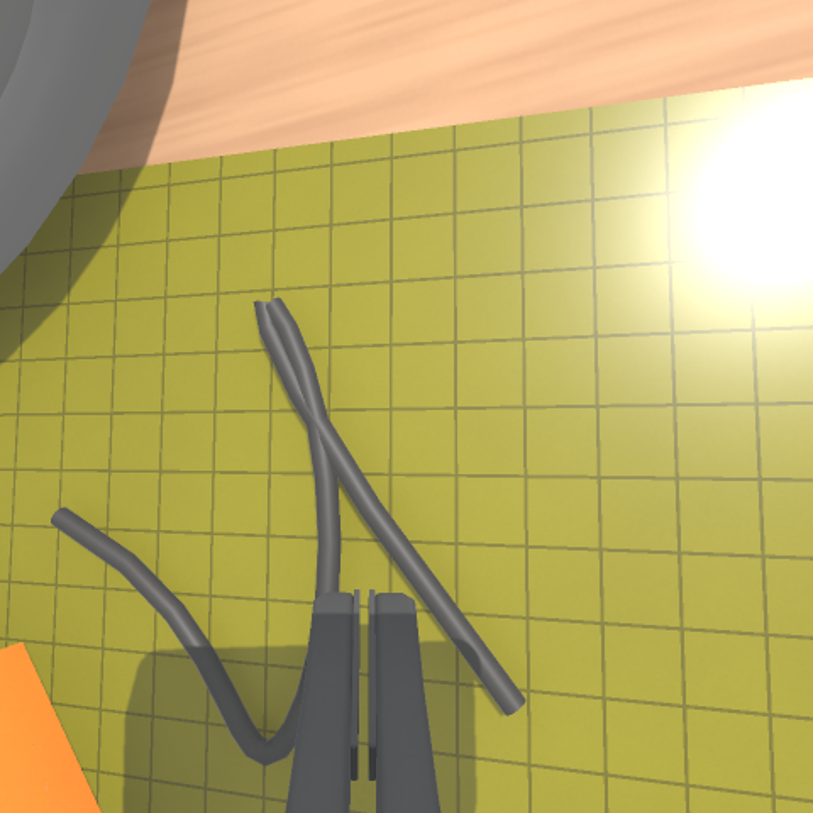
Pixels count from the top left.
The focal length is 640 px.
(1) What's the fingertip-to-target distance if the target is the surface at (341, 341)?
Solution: 2.4 inches.
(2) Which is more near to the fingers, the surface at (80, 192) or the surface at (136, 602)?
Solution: The surface at (136, 602).
